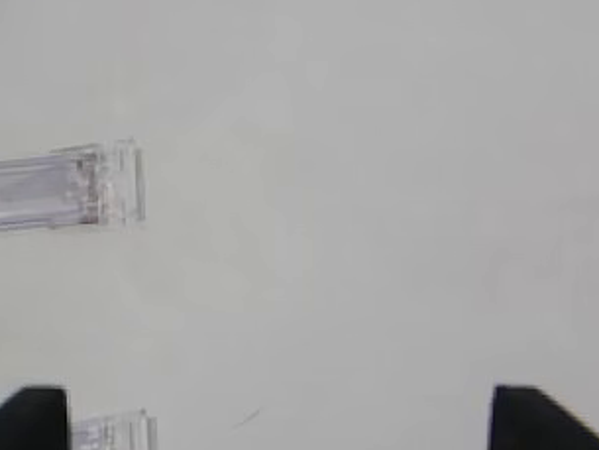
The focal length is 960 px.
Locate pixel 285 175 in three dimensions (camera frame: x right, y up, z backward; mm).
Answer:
(-6, 20, -400)

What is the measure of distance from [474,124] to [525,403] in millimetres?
315

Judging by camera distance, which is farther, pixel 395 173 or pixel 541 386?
pixel 395 173

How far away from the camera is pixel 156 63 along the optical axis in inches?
17.21

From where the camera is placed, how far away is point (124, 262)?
0.374m

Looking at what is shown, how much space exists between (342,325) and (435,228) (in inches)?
2.30

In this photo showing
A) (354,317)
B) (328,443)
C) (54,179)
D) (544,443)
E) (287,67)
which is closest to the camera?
(544,443)

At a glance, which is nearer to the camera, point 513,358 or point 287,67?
point 513,358

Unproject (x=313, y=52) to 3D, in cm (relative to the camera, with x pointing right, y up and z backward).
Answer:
(0.6, 7.9, -44.1)

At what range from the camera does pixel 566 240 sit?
0.381 m

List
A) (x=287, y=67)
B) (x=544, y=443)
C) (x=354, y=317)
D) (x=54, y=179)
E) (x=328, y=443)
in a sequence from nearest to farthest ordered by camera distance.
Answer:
(x=544, y=443), (x=328, y=443), (x=354, y=317), (x=54, y=179), (x=287, y=67)

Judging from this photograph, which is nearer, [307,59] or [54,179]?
[54,179]

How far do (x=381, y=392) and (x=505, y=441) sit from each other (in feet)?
0.768

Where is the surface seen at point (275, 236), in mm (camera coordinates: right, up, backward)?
(-9, -5, -382)

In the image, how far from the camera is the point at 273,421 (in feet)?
1.102

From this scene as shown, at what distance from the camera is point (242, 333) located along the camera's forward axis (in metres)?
0.356

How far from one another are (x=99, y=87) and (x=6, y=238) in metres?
0.086

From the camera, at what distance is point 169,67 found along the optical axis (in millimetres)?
436

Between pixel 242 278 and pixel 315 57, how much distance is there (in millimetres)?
122

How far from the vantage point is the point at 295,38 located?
0.446 meters

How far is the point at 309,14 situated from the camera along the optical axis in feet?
1.492

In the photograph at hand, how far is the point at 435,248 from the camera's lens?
379 millimetres

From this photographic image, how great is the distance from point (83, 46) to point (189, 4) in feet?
0.179
